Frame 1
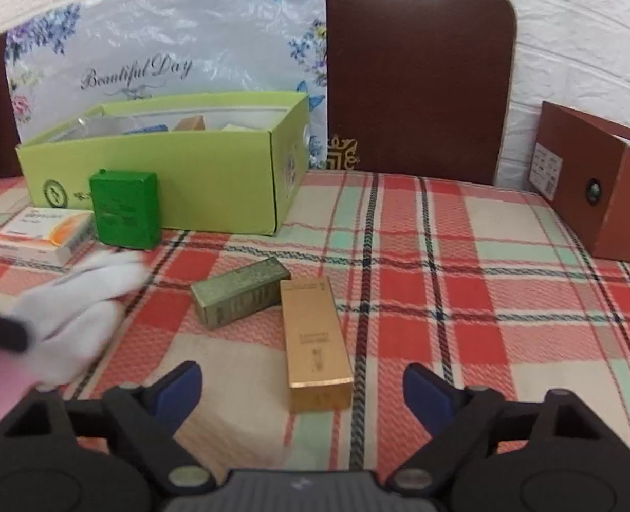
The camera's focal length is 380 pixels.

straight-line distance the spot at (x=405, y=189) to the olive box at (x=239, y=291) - 8.7 in.
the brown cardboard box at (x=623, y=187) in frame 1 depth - 9.5 in.
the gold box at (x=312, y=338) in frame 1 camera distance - 7.5 in.
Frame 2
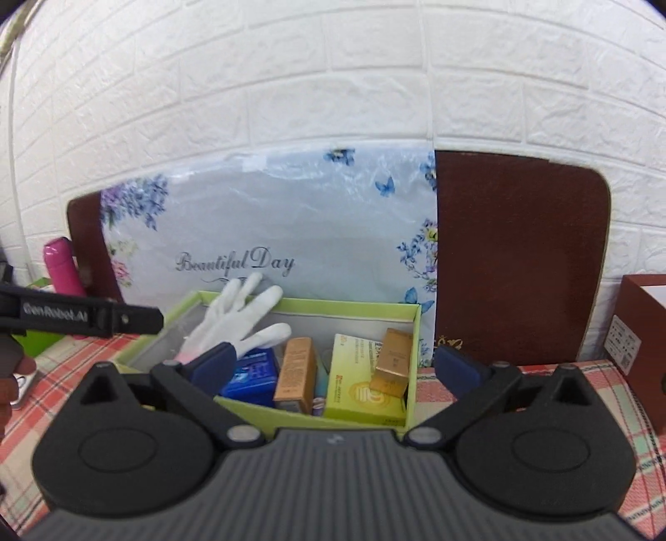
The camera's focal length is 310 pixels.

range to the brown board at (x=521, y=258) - 11.0 in.
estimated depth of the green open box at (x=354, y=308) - 12.7 in.
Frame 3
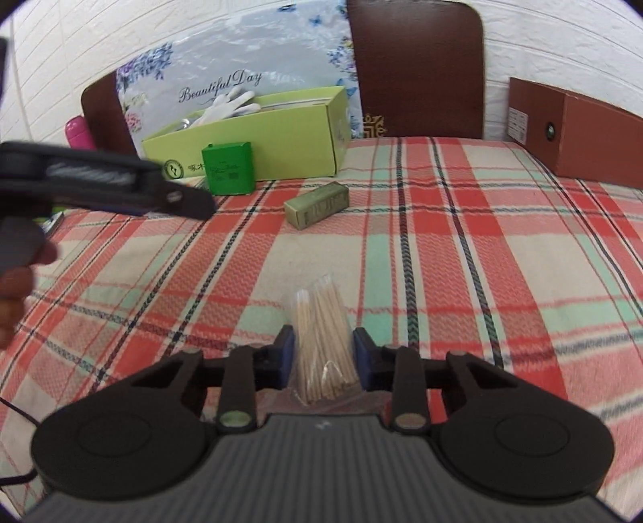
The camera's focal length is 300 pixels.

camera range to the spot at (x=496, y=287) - 7.2 in.
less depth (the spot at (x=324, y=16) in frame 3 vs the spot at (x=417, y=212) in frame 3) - The spot at (x=417, y=212) in frame 3.
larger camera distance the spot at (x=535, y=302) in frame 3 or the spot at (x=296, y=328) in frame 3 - The spot at (x=535, y=302) in frame 3.
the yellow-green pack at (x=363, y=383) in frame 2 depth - 10.0 in.
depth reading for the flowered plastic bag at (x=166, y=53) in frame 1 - 15.1 in.
